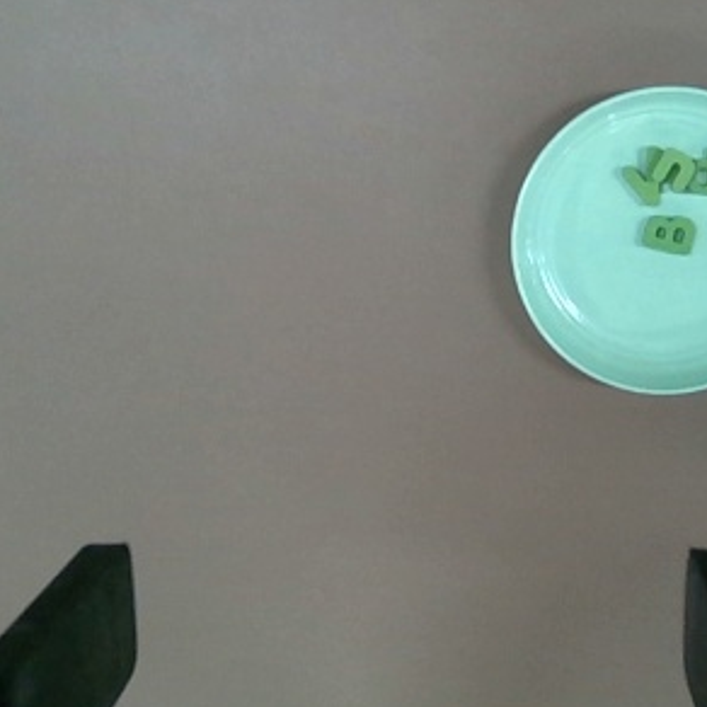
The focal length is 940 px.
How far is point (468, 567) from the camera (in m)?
0.67
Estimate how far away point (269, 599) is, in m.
0.67
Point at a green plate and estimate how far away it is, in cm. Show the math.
Pixel: (645, 320)
Opposite edges: (667, 88), (667, 393)
Apparent span = 393 − 88 = 305 px
Physical span ≈ 19.9 cm
Depth = focal length × physical span ÷ apparent span = 940 × 19.9 ÷ 305 = 61.3 cm
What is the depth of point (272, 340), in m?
0.65
